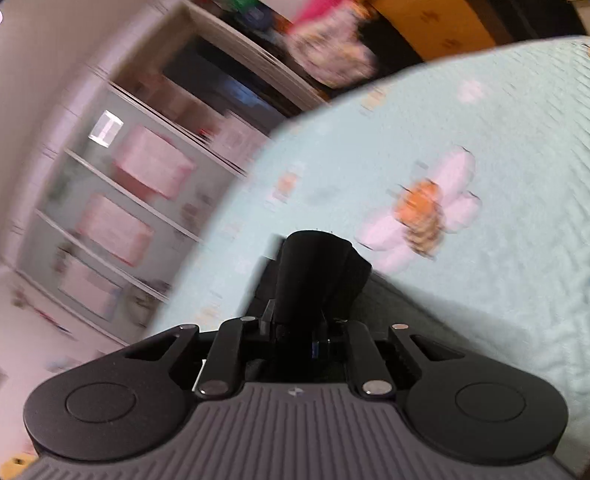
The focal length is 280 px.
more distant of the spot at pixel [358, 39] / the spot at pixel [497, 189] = spot at pixel [358, 39]
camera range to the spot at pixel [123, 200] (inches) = 85.8
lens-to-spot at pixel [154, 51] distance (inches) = 85.3
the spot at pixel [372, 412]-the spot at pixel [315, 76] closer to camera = spot at pixel [372, 412]
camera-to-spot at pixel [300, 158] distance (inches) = 34.7
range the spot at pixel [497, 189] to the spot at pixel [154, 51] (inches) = 127.3
